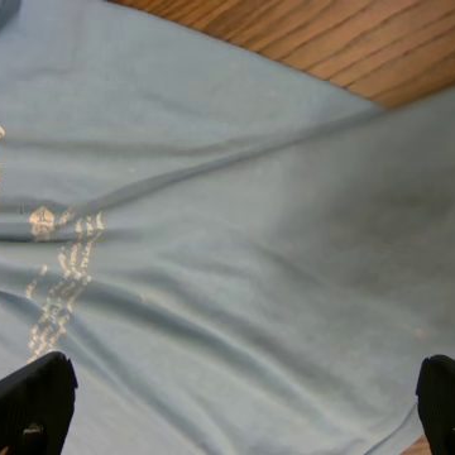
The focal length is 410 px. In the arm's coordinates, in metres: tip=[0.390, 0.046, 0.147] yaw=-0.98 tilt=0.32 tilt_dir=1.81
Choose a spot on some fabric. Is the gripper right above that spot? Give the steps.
Fabric: pixel (140, 206)
Going straight down, the gripper lands at: (327, 205)
Error right in the picture ≈ -0.125 m
Error up in the picture ≈ -0.012 m
Picture right, in the arm's axes = (cos(yaw), sin(yaw)) = (cos(-0.98), sin(-0.98)) = (0.557, -0.830)
Picture up, in the arm's axes = (-sin(yaw), cos(yaw)) = (0.830, 0.557)
Move = error right × picture right + error up × picture up = -0.125 × (0.557, -0.830) + (-0.012) × (0.830, 0.557) = (-0.080, 0.097) m
New position = tip + move = (0.390, 0.046) + (-0.080, 0.097) = (0.310, 0.143) m
Length of the move = √((-0.080)² + 0.097²) = 0.126 m
Lined up (within 0.02 m)? 0.126 ≥ 0.02, so no
